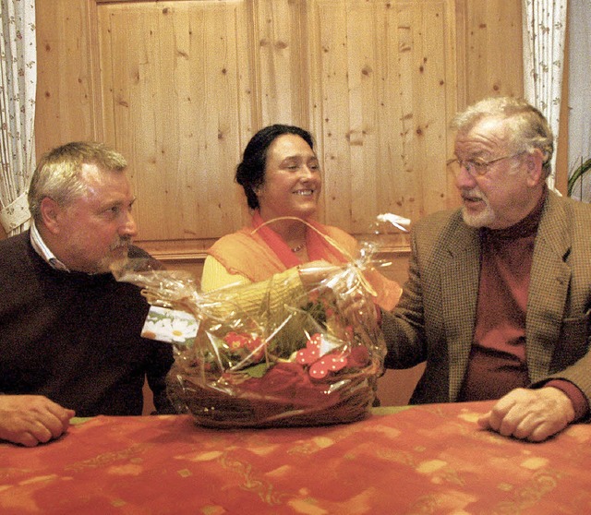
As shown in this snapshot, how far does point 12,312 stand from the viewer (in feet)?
6.10

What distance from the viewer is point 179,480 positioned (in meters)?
1.05

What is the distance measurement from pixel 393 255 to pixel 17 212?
75.9 inches

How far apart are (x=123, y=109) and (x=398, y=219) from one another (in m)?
2.46

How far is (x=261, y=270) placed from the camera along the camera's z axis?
2369 millimetres

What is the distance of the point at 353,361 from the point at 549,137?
126cm

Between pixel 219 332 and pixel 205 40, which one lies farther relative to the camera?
pixel 205 40

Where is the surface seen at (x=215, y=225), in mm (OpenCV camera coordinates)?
(-422, -168, 3549)

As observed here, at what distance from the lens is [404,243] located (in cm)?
346

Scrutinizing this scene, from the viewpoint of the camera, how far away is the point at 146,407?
3.44 m

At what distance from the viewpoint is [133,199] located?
6.58ft

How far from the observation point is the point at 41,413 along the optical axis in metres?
1.30

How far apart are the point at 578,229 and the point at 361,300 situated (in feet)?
3.14

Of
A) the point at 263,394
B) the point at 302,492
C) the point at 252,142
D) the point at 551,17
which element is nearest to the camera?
the point at 302,492

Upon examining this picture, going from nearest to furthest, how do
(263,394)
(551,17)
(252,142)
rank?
(263,394) < (252,142) < (551,17)

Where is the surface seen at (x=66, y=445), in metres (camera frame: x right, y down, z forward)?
(-0.43, 0.35, 1.26)

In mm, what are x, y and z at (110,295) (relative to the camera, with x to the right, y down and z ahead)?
(-538, 111, 1950)

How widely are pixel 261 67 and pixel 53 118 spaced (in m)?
1.14

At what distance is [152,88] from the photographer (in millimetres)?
3506

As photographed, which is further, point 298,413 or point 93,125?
point 93,125

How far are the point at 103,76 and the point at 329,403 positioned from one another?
2.80 meters

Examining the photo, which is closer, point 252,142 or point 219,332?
point 219,332

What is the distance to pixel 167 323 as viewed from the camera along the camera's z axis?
4.14ft
